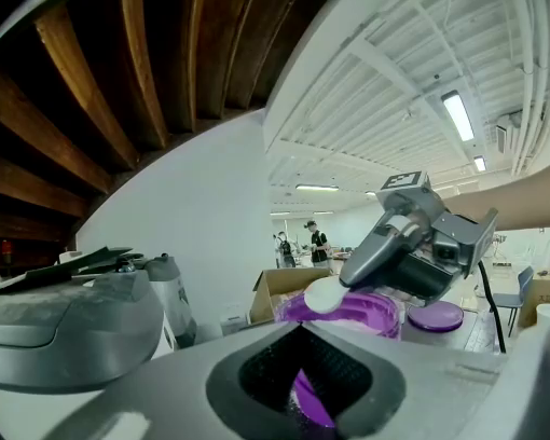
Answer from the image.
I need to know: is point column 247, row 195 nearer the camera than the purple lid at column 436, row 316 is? No.
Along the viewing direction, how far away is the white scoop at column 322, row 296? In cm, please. 16.4 cm or so.
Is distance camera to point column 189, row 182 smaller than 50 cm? No.
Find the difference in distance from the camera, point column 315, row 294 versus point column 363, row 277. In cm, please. Something like 2.3 cm.
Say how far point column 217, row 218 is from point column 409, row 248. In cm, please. Around 131.2 cm.
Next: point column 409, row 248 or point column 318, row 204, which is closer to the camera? Looks like point column 409, row 248.
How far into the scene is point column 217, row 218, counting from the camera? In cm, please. Roughly 130.3 cm from the viewpoint.
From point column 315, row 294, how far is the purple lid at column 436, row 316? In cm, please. It's about 41.9 cm.
